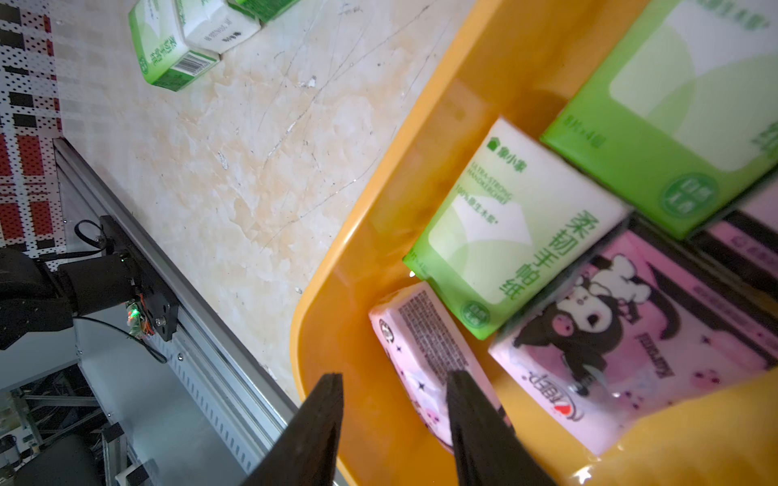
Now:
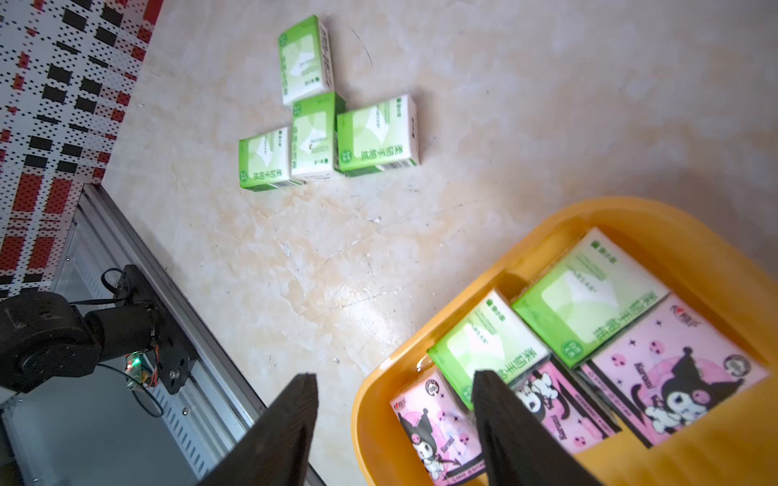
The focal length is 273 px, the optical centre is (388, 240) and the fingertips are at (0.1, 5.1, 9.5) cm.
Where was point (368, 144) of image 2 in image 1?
out of view
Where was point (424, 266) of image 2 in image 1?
[382, 136]
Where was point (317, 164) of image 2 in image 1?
[205, 4]
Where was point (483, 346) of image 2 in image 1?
[489, 228]
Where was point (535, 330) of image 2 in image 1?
[594, 174]
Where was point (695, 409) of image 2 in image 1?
out of view
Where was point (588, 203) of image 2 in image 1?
out of view
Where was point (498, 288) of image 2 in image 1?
[509, 116]
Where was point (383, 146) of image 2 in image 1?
out of view
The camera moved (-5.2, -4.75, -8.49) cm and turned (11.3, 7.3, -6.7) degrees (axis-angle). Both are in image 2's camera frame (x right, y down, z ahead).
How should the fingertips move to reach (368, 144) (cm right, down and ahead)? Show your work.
Match in image 1: out of view, so can't triangulate
Estimated depth: about 24.3 cm
Right of the camera: about -1.8 cm
Down from the camera: about -8.0 cm
Offset = (right, down, depth) - fingertips = (-1.8, -8.0, 24.3) - (0.1, 5.1, 9.5) = (-1.9, -13.1, 14.8) cm
Would closing now pinch that exact spot? no
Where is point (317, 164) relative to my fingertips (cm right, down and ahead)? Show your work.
Match in image 1: (205, 4)
Lens distortion: small
With the camera's turn undone = (205, 4) rotated by (-11.3, -7.3, 6.7) degrees = (207, 51)
Shift in y = 51 - 164 = -113 px
Pixels from centre = 51 - 240 = -189 px
Depth = (focal length * move down - pixels from centre * move ahead) / shift = (273 * (-4.75) - (-189) * (-8.49)) / (-113) = (-1296.75 - 1604.61) / (-113) = -2901.36 / (-113) = 25.7 cm
Right of the camera: about -6.7 cm
Down from the camera: about -6.7 cm
Offset = (right, down, depth) - fingertips = (-6.7, -6.7, 25.7) - (0.1, 5.1, 9.5) = (-6.8, -11.8, 16.2) cm
Would closing now pinch that exact spot? no
